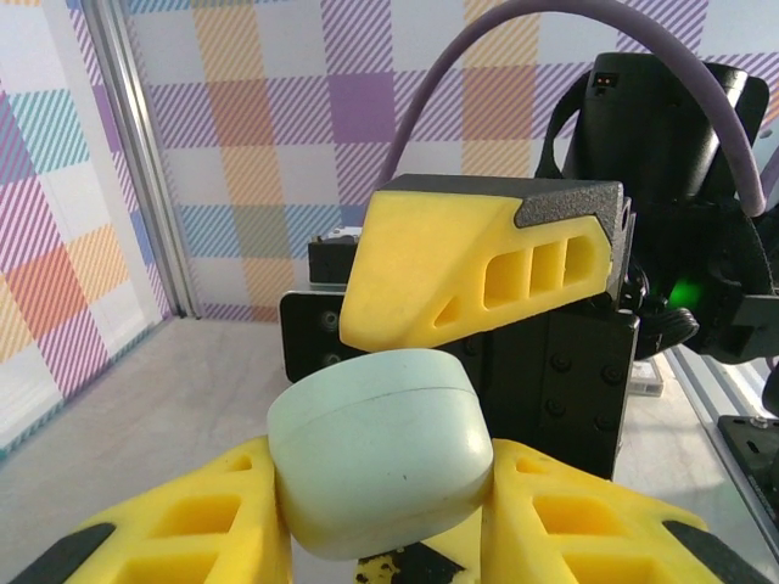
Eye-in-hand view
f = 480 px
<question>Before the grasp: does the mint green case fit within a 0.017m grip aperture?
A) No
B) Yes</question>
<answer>A</answer>
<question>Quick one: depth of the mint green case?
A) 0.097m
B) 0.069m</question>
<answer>B</answer>
